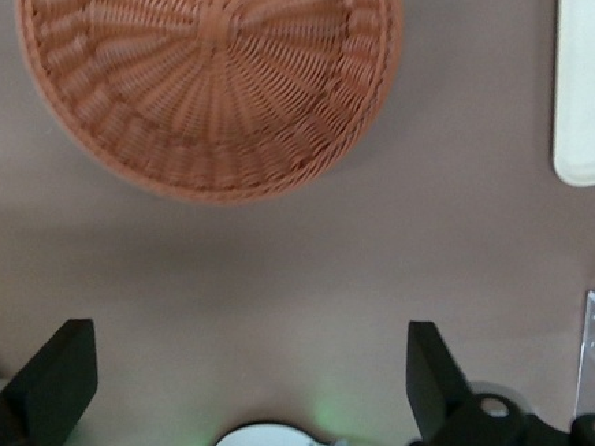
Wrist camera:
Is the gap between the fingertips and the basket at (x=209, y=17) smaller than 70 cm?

Yes

